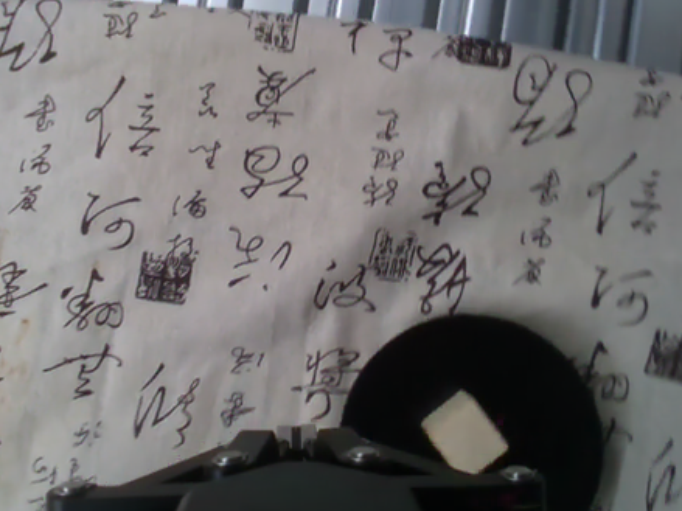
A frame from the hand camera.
Prompt: Estimate depth: the spot at pixel (x=311, y=61). Reply in plain English.
Response: The spot at pixel (x=311, y=61) is at a depth of 409 mm.

Prompt: In this picture, how far from the camera is the spot at pixel (x=260, y=406)? Reply in plain English.
Response: The estimated depth of the spot at pixel (x=260, y=406) from the camera is 416 mm.

Prompt: What's the distance between the spot at pixel (x=511, y=359) and the spot at pixel (x=311, y=61)? Reply in plain English.
Response: Going straight from the spot at pixel (x=511, y=359) to the spot at pixel (x=311, y=61) covers 206 mm.

Prompt: What distance is the spot at pixel (x=95, y=45) from the camera at? Reply in plain English.
Response: Seen from the camera, the spot at pixel (x=95, y=45) lies at a depth of 406 mm.

Prompt: Check: the spot at pixel (x=258, y=30) nearer than 770 mm to camera?
Response: Yep

Prompt: What's the depth to the spot at pixel (x=488, y=378)? Reply in plain English.
Response: The camera depth at the spot at pixel (x=488, y=378) is 401 mm.

Prompt: Compute the norm of the vector from the spot at pixel (x=258, y=30) to the spot at pixel (x=260, y=406). Reply in plain English.
Response: The direct distance between the spot at pixel (x=258, y=30) and the spot at pixel (x=260, y=406) works out to 221 mm.

Prompt: How distant is the spot at pixel (x=488, y=378) from the spot at pixel (x=95, y=45)? Reply in plain English.
Response: The real-world distance between the spot at pixel (x=95, y=45) and the spot at pixel (x=488, y=378) is approximately 298 mm.

